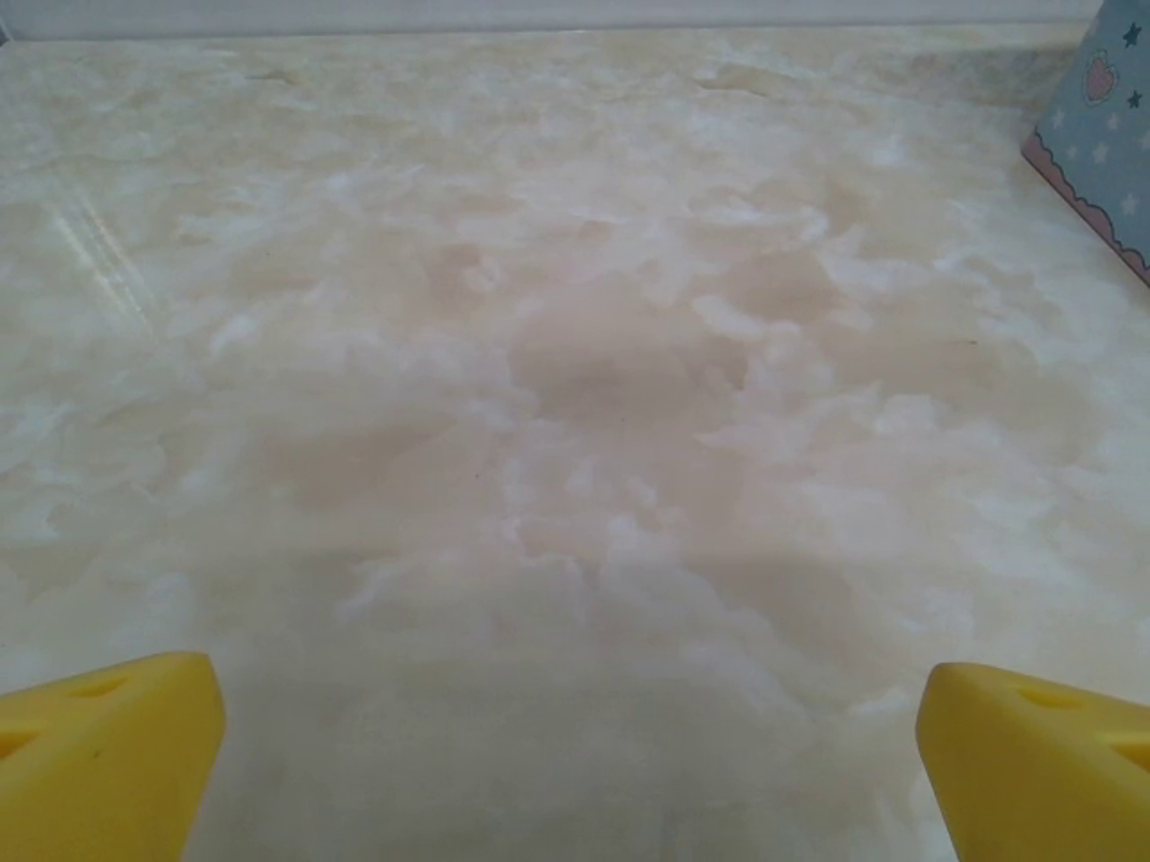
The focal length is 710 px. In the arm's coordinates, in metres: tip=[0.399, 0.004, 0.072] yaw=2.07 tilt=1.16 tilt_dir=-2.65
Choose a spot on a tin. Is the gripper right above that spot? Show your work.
Tin: pixel (1100, 126)
Spot straight below the gripper: (562, 804)
Gap right in the image ≈ 0.186 m
Gap up in the image ≈ 0.207 m
Image right, in the arm's axes = (cos(yaw), sin(yaw)) = (cos(2.07), sin(2.07)) = (-0.479, 0.878)
Image up, in the arm's axes = (-sin(yaw), cos(yaw)) = (-0.878, -0.479)
Move = gap right × image right + gap up × image up = 0.186 × (-0.479, 0.878) + 0.207 × (-0.878, -0.479) = (-0.271, 0.064) m
New position = tip + move = (0.399, 0.004) + (-0.271, 0.064) = (0.128, 0.068) m
Length of the move = √((-0.271)² + 0.064²) = 0.278 m
Lined up (within 0.02 m)? 0.278 ≥ 0.02, so no
